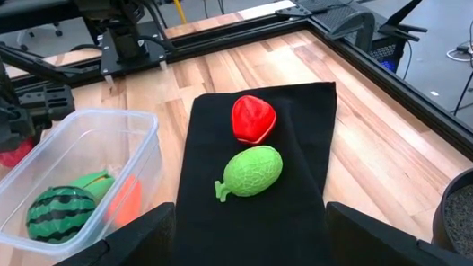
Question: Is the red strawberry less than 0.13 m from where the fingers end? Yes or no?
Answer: no

